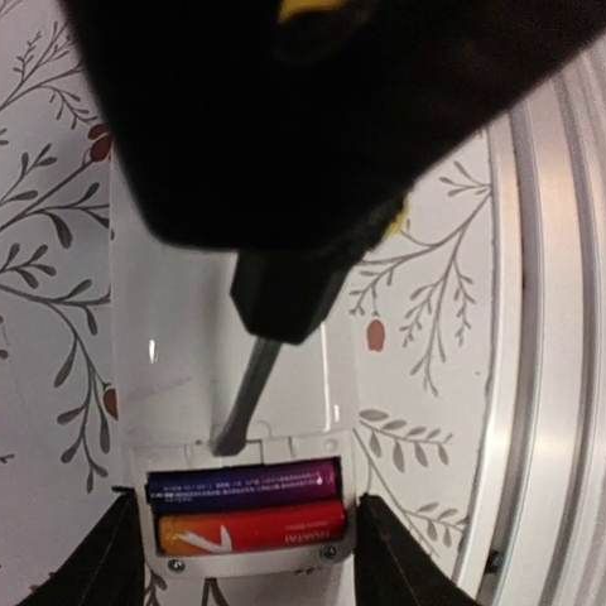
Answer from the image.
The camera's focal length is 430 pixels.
Q1. how much do we translate the arm in the plane normal to the approach direction to target the dark purple battery at pixel column 229, row 489
In millimeters, please. Roughly is fine. Write numbers in words.
A1. four millimetres to the left, then ten millimetres up

